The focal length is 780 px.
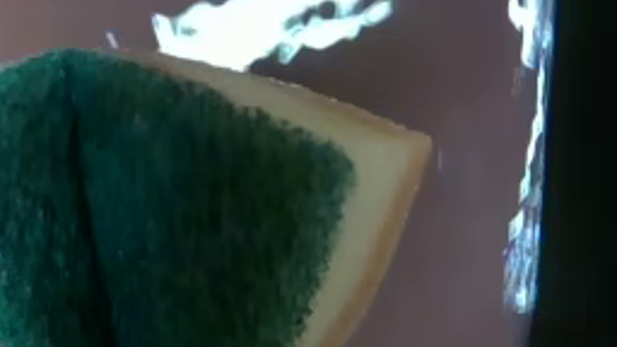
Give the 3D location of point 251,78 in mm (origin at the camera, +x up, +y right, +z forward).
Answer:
(21, -13, 175)

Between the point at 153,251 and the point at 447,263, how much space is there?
0.369 feet

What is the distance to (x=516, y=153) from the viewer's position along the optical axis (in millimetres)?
180

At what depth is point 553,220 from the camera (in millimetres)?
179

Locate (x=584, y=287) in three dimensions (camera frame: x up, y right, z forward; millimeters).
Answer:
(-22, 52, 168)

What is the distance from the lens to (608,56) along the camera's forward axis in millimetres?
162

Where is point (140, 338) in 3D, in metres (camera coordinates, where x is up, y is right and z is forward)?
(-0.016, -0.017, 0.077)

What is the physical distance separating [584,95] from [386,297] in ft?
0.188

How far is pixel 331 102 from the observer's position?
176 millimetres

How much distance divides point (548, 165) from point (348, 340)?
0.056 metres

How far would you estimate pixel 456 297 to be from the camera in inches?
7.15

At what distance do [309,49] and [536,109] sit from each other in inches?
1.93

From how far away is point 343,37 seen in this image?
0.176 meters

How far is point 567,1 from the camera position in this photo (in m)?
0.175

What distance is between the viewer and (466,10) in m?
0.178

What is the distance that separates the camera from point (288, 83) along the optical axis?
0.175 m
